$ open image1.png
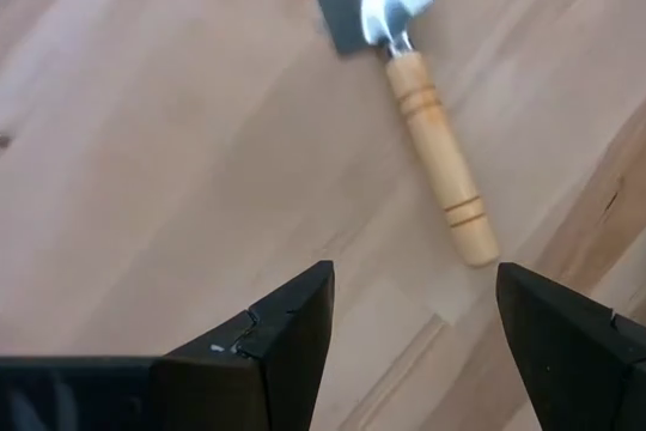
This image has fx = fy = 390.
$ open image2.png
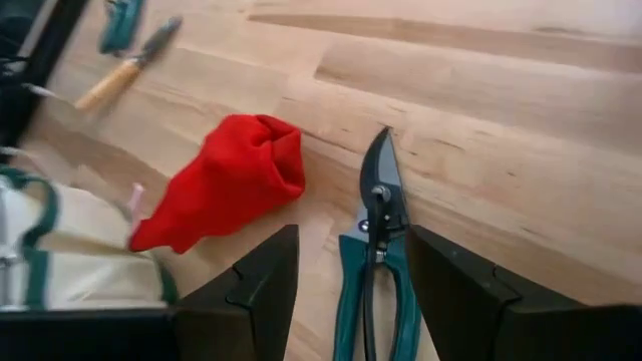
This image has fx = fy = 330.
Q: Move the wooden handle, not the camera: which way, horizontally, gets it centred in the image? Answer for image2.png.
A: right
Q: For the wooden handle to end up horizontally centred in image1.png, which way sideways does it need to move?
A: left
